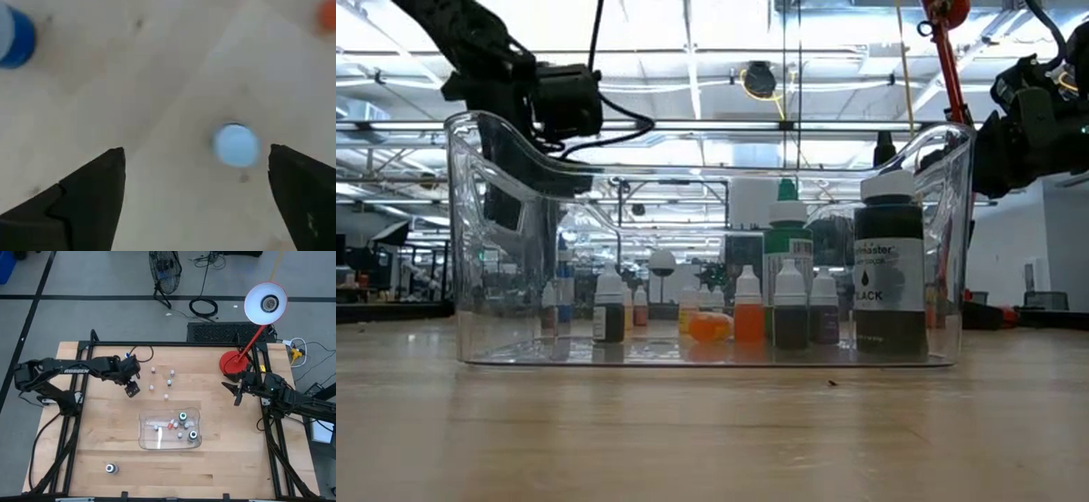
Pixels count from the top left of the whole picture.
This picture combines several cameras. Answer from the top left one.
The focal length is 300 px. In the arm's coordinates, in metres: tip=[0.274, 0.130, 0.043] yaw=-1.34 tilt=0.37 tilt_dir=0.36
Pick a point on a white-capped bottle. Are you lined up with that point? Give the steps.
White-capped bottle: at (237, 145)
Going straight down, the gripper lands at: (190, 138)
Gap right in the picture ≈ 0.021 m
Gap up in the picture ≈ 0.000 m
Picture right, in the arm's axes = (cos(yaw), sin(yaw)) = (cos(-1.34), sin(-1.34)) = (0.229, -0.973)
Picture up, in the arm's axes = (-sin(yaw), cos(yaw)) = (0.973, 0.229)
Move = gap right * picture right + gap up * picture up = 0.021 * (0.229, -0.973) + 0.000 * (0.973, 0.229) = (0.005, -0.020) m
Goal = tip + move = (0.274, 0.130) + (0.005, -0.020) = (0.279, 0.110) m
Length of the move = sqrt(0.005^2 + (-0.020)^2) = 0.021 m
Lined up (within 0.02 m)? 0.021 >= 0.02, so no
